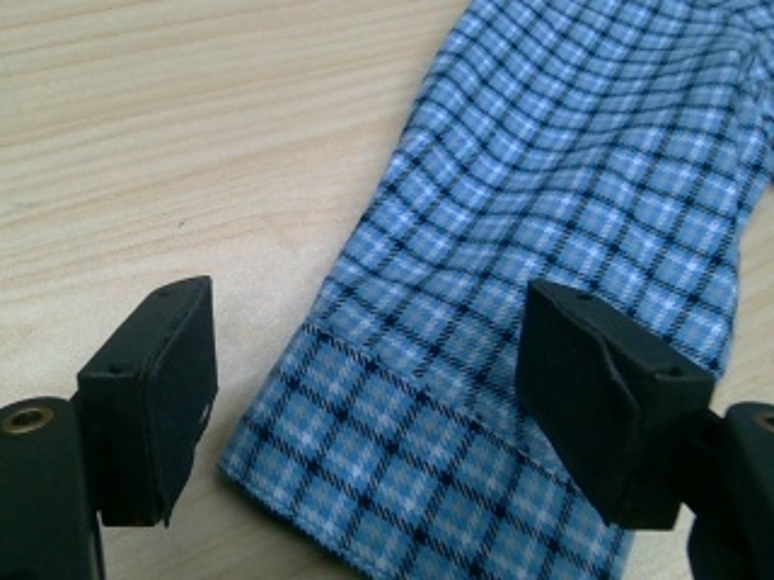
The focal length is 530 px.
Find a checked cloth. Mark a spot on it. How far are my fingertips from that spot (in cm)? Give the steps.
Where the fingertips would meet: pixel (368, 325), depth ≈ 11.4 cm
Checked cloth: pixel (613, 117), depth ≈ 14.7 cm
Ahead = object depth - fingertip depth = 14.7 - 11.4 = 3.3 cm
Right of the fingertips ≈ 7.2 cm
Down from the fingertips ≈ -5.6 cm
Total distance = √(ahead² + right² + down²) = √(3.3² + 7.2² + (-5.6)²) = 9.7 cm
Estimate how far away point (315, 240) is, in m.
0.135
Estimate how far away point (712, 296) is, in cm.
11.7
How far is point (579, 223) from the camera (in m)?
0.121
